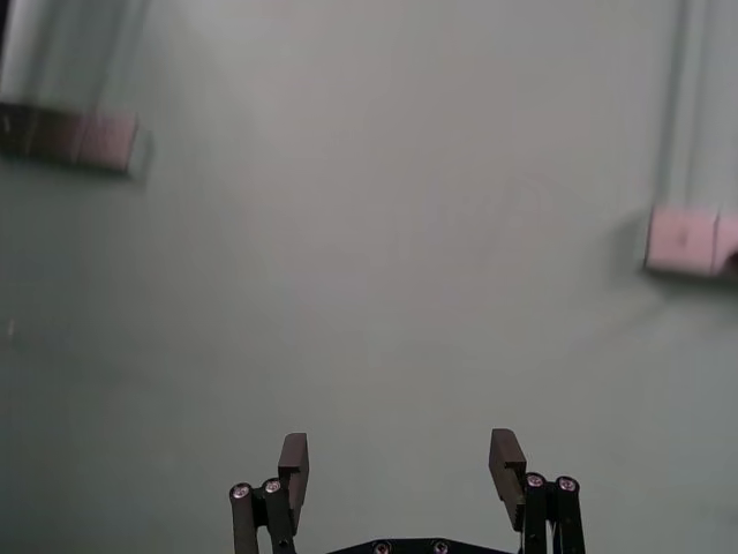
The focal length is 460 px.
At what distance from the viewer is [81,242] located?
0.755m

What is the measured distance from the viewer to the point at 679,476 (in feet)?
2.074

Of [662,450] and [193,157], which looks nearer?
[662,450]

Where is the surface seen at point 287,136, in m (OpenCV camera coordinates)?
(-0.131, -0.230, 0.737)

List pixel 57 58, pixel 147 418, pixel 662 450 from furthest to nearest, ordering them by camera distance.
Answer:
pixel 57 58, pixel 147 418, pixel 662 450

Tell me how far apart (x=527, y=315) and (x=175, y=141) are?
63.3 cm

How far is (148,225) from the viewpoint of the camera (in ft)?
2.446

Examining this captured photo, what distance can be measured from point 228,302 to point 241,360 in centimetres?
9.3

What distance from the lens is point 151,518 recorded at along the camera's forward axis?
69.5cm

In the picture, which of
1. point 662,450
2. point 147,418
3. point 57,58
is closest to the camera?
point 662,450

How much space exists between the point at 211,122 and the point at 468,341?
1.793 feet

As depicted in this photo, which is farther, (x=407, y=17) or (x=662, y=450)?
(x=407, y=17)

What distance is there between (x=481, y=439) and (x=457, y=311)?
0.190 metres

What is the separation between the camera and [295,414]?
2.267 feet

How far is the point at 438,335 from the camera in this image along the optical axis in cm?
68.4

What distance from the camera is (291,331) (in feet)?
2.312

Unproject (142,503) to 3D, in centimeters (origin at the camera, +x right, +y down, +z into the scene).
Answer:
(-35.1, 35.0, 69.9)

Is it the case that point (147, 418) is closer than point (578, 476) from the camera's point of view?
No

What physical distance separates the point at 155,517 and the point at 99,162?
0.564m

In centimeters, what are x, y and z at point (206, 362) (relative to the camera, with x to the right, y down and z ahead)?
(-25.4, 13.3, 71.3)

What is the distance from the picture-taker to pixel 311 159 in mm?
729

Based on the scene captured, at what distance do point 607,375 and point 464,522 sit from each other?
0.297 m

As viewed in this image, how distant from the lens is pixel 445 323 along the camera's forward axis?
685 mm
